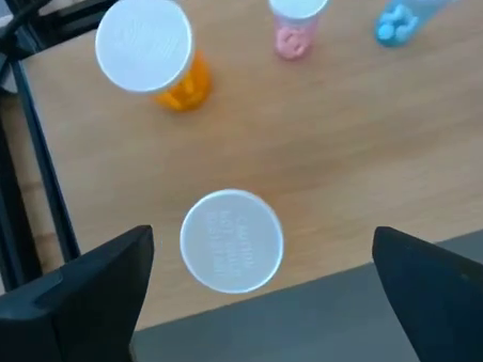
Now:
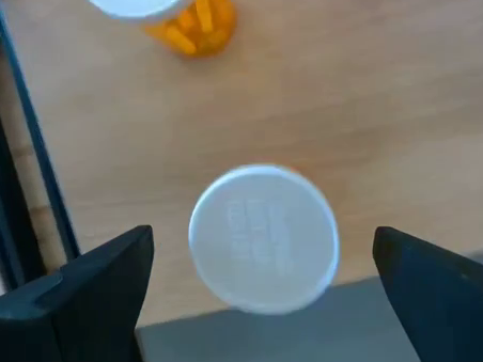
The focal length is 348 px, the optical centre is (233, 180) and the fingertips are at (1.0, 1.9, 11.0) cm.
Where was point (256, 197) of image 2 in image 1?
[227, 209]
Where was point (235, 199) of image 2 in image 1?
[212, 211]
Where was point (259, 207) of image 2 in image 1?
[229, 218]
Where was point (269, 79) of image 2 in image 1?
[238, 127]
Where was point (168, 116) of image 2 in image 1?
[158, 156]
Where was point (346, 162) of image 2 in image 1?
[300, 187]
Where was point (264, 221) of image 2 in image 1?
[232, 228]
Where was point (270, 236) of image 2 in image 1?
[238, 237]
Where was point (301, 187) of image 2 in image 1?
[258, 205]
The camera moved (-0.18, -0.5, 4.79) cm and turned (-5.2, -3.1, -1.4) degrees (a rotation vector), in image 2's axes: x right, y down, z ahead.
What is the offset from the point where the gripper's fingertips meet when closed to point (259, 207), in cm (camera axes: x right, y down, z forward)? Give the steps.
Same point in image 1: (229, 218)
Lens distortion: small
Corrected for the turn = (229, 218) rotated by (5.2, 3.1, 1.4) degrees = (247, 186)
Disparity in y = 186 - 207 = -21 px
Pixels from centre = 186 - 180 = 6 px
Depth = (focal length × move down - pixels from centre × move ahead) / disparity = (348 × (-0.5) - 6 × 4.79) / (-21) = (-174 - 28.74) / (-21) = -202.74 / (-21) = 9.7 cm
Right of the camera = (x - centre x) × depth / focal length = (259 - 233) × 9.7 / 348 = 0.7 cm
Down from the camera = (y - centre y) × depth / focal length = (207 - 180) × 9.7 / 348 = 0.8 cm
Offset = (right, down, depth) - fingertips = (0.7, 0.8, 9.7) - (1.0, 1.9, 11.0) = (-0.3, -1.1, -1.3) cm
Would closing now pinch that exact spot? maybe
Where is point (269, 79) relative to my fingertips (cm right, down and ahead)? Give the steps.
Same point in image 1: (238, 127)
Lens distortion: small
Corrected for the turn = (238, 127) rotated by (5.2, 3.1, 1.4) degrees = (259, 94)
Disparity in y = 94 - 79 = 15 px
Pixels from centre = 94 - 180 = -86 px
Depth = (focal length × move down - pixels from centre × move ahead) / disparity = (348 × (-0.5) - (-86) × 4.79) / 15 = (-174 - (-411.94)) / 15 = 237.94 / 15 = 15.9 cm
Right of the camera = (x - centre x) × depth / focal length = (269 - 233) × 15.9 / 348 = 1.6 cm
Down from the camera = (y - centre y) × depth / focal length = (79 - 180) × 15.9 / 348 = -4.6 cm
Offset = (right, down, depth) - fingertips = (1.6, -4.6, 15.9) - (1.0, 1.9, 11.0) = (0.6, -6.5, 4.9) cm
Would closing now pinch that exact spot? no
